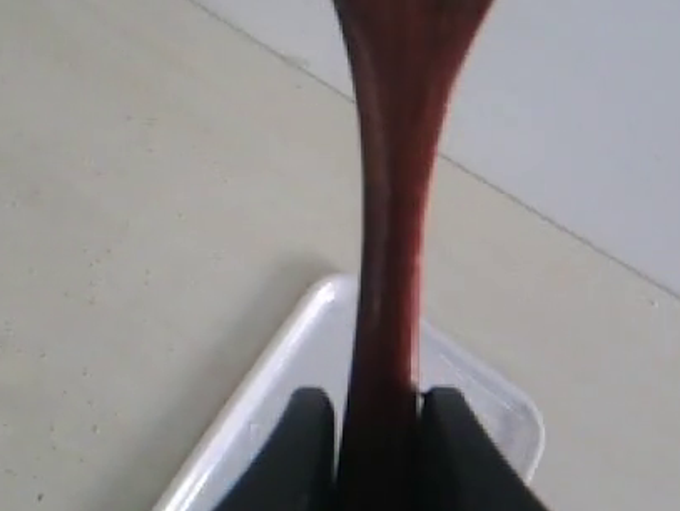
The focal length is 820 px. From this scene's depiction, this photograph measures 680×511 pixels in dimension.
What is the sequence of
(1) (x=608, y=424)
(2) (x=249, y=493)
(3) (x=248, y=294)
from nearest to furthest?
(2) (x=249, y=493), (3) (x=248, y=294), (1) (x=608, y=424)

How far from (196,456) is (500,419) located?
0.211 m

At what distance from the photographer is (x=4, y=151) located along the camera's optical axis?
534 mm

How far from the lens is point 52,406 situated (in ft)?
1.604

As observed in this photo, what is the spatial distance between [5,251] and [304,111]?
9.11 inches

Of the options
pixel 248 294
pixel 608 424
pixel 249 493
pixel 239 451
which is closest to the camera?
pixel 249 493

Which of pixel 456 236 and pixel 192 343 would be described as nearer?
pixel 192 343

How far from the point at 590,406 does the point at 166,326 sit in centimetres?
31.1

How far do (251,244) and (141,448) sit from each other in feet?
0.492

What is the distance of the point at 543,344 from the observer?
2.003ft

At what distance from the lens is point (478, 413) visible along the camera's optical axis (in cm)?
57.1

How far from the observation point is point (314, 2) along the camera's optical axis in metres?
0.569

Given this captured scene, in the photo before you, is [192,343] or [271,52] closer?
[192,343]

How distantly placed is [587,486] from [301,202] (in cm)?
28.4

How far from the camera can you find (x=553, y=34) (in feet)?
1.632

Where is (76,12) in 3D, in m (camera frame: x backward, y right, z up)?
(-0.587, -0.185, 0.171)

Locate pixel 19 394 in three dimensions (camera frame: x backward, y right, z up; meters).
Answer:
(-0.486, -0.182, -0.079)

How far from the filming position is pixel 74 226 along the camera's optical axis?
531 mm

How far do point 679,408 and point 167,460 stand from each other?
384 mm

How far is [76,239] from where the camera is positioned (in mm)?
529

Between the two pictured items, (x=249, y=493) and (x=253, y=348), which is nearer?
(x=249, y=493)

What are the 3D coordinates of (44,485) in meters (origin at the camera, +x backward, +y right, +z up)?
(-0.473, -0.163, -0.127)

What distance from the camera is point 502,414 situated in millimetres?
576
